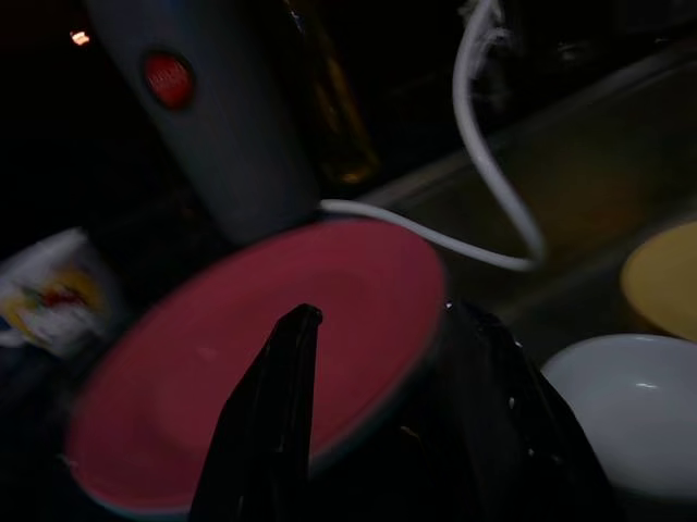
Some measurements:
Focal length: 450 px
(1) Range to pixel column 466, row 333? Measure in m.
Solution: 0.094m.
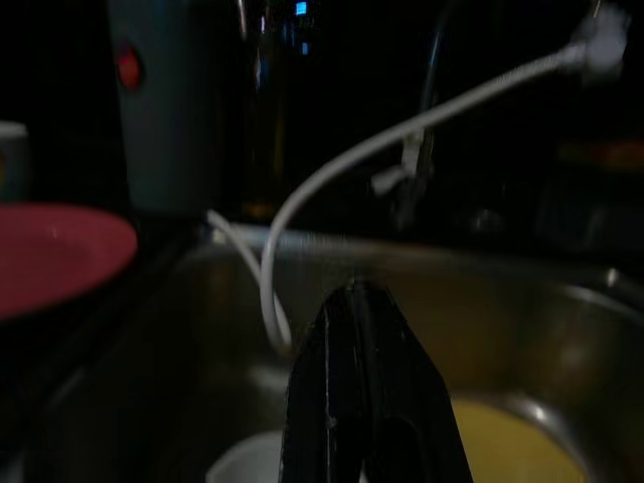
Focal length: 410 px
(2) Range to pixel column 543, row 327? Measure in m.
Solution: 0.491m.
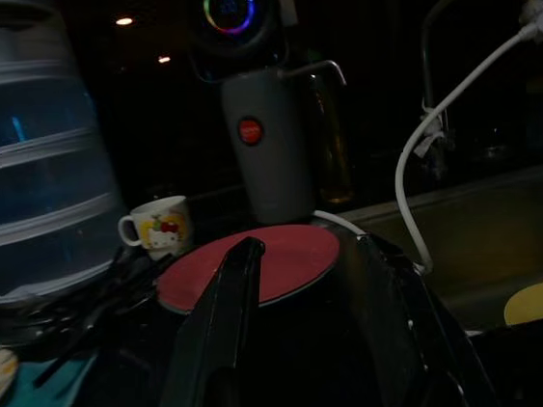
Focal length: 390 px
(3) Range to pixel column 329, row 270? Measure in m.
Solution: 0.402m.
